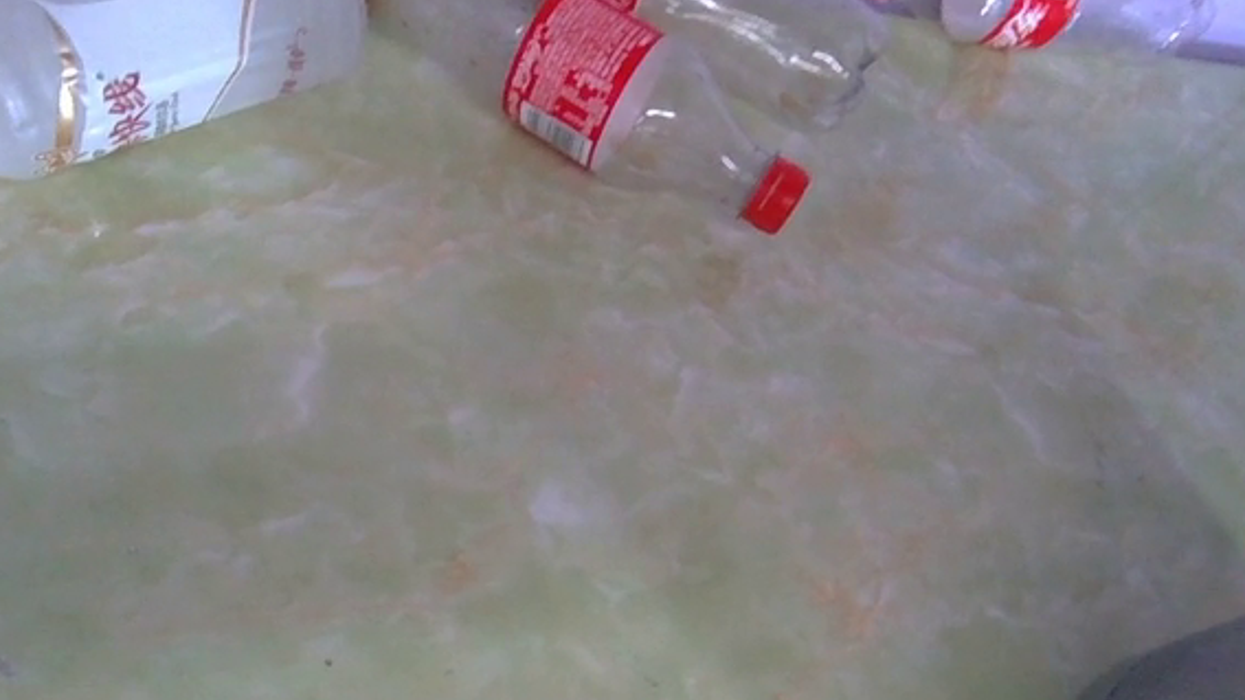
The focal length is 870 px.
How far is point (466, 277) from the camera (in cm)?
34.3
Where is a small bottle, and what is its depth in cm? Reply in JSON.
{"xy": [582, 73], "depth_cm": 34.0}
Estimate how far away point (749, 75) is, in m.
0.432
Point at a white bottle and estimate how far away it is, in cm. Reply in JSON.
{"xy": [40, 55], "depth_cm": 26.7}
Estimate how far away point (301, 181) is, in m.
0.342
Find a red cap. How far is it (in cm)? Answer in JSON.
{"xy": [782, 187], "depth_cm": 35.5}
